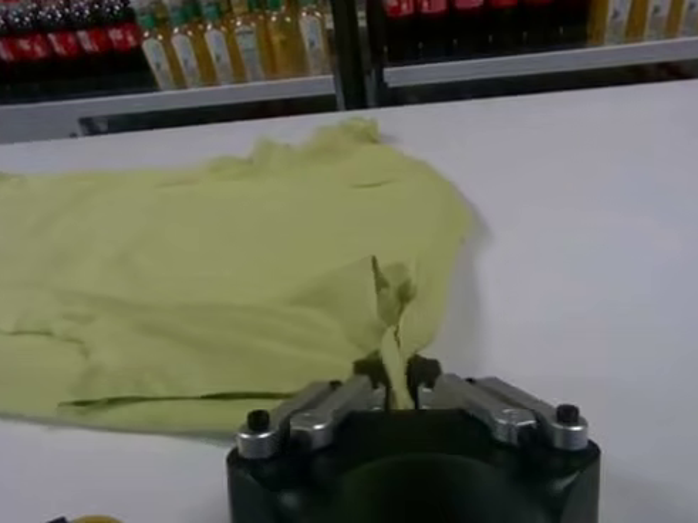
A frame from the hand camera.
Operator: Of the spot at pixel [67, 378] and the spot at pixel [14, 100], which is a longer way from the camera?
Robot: the spot at pixel [14, 100]
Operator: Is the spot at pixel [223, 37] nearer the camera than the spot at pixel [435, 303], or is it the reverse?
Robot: the spot at pixel [435, 303]
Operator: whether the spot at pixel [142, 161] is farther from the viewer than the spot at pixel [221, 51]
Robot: no
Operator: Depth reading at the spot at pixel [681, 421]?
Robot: roughly 18.8 cm
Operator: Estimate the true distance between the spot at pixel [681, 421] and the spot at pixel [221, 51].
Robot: roughly 110.1 cm
